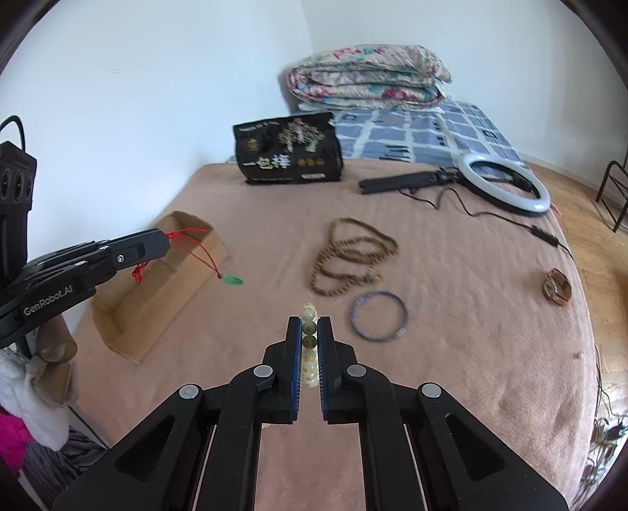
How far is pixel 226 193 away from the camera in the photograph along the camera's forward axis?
0.556 meters

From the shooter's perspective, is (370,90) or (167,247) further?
(370,90)

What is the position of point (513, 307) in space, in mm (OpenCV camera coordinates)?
(275, 62, 234)

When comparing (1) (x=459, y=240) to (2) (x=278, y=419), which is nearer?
(2) (x=278, y=419)

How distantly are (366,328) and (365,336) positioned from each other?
0.039 ft

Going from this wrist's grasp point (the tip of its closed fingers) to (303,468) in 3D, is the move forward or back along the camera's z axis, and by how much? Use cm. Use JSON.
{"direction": "forward", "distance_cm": 4.9}

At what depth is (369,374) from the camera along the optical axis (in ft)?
0.252

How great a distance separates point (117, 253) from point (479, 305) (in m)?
0.372

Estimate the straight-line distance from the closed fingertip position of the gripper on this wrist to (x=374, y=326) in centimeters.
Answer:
16.7

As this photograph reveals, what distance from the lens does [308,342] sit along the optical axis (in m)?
0.121

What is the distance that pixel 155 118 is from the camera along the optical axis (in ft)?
1.577

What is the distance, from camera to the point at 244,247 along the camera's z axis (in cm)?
40.9

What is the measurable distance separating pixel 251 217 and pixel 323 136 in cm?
21.9

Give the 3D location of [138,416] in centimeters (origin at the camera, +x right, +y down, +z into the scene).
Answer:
(-24.5, 22.3, 22.9)

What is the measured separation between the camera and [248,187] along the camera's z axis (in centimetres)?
55.4

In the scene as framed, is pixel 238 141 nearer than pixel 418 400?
No

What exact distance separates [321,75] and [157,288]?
3.492 ft

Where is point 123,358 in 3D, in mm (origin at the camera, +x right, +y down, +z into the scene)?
(-315, 164, 297)

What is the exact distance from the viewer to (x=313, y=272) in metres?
0.341

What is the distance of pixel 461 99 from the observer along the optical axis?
39.37 inches

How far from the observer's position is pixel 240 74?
2.317 ft

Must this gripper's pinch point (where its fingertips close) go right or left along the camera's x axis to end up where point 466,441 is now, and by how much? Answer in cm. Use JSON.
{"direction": "right", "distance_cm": 4.5}

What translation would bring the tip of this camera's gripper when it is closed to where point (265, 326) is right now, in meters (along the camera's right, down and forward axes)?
(-0.057, 0.047, 0.171)

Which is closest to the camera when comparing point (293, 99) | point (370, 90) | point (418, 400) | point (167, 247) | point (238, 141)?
point (418, 400)

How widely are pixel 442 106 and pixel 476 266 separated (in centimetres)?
109.9

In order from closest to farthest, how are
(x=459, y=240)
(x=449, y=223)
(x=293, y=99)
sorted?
(x=459, y=240)
(x=449, y=223)
(x=293, y=99)

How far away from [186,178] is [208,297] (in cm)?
48.6
